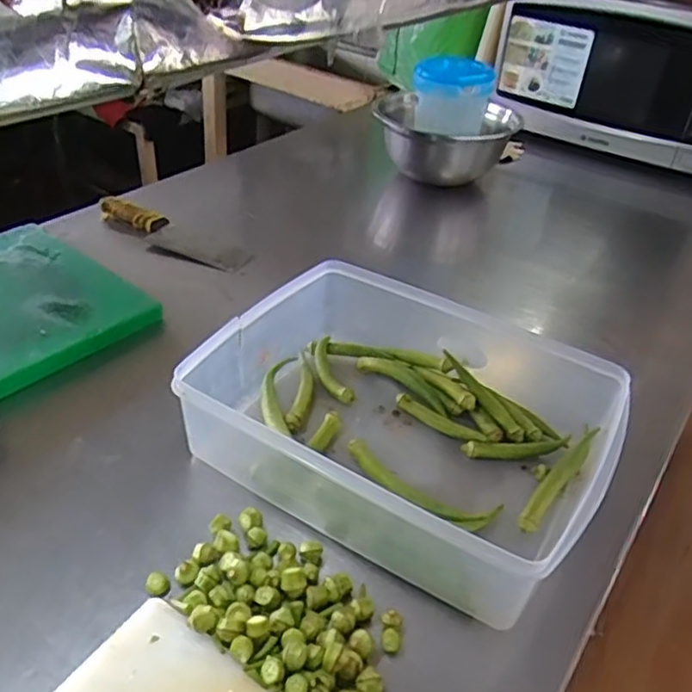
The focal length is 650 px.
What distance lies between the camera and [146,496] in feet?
1.992

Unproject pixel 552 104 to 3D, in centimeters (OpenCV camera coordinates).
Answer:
(48.3, -56.3, 151.5)

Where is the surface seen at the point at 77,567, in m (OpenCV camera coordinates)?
(-0.225, 0.186, 0.545)

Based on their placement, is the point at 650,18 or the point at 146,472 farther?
the point at 650,18

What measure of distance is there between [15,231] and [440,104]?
28.70 inches

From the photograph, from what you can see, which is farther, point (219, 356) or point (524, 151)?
point (524, 151)

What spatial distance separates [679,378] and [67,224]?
3.000 ft

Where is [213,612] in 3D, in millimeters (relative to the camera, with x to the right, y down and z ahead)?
(-101, 202, 492)

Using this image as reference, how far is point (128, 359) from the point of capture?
2.604 ft

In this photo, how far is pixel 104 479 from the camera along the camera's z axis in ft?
2.022

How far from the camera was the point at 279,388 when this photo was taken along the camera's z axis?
0.722 meters

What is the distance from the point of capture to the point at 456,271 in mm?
1321

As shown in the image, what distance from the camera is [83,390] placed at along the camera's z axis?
743mm

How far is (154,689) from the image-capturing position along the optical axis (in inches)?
17.87

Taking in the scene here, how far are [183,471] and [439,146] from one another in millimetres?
776

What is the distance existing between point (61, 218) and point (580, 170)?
1.104 meters

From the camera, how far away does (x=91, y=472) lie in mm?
622

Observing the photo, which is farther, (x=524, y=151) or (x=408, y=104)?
(x=524, y=151)

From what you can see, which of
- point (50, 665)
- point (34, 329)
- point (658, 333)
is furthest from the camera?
point (658, 333)

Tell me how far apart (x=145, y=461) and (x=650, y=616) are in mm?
1436

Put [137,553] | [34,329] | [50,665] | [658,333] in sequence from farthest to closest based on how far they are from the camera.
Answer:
[658,333] > [34,329] > [137,553] > [50,665]

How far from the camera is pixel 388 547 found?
1.792 feet

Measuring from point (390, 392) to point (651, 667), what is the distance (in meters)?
1.183
